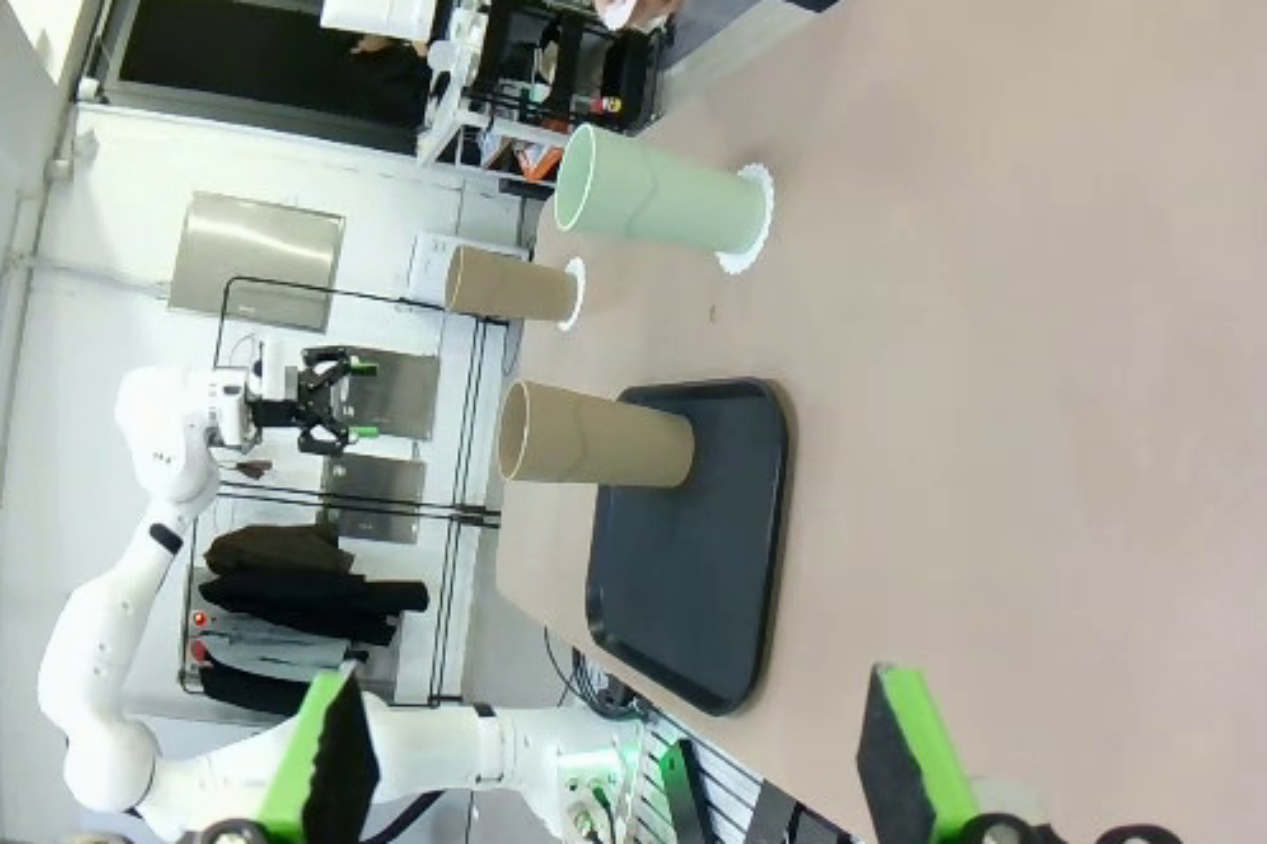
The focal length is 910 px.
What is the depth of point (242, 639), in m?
4.228
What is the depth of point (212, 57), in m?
4.331
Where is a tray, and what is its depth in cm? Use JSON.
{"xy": [703, 545], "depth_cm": 76.0}
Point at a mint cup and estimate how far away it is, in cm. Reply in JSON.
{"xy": [652, 194], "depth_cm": 68.6}
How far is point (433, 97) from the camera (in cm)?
377.2
